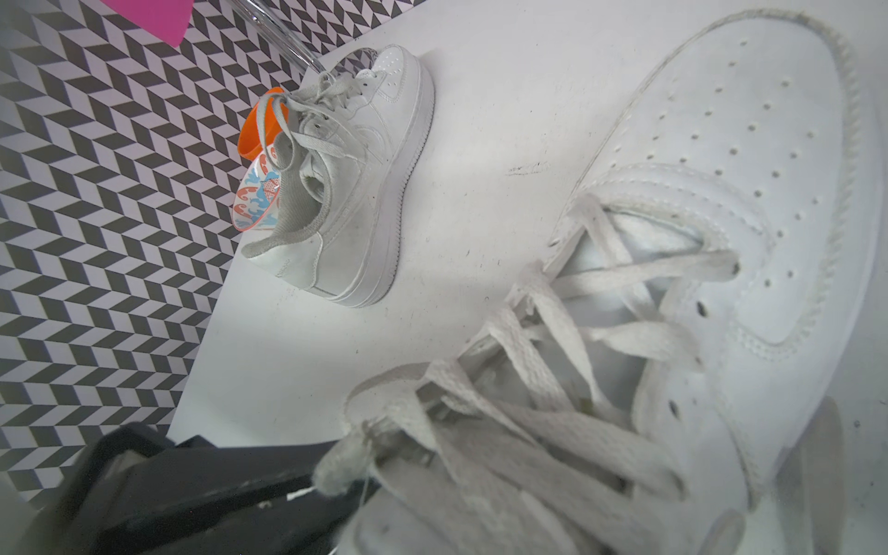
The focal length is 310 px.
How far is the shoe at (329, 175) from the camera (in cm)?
25.6
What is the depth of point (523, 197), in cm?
24.7
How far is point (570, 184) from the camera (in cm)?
23.0
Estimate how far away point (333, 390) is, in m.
0.30
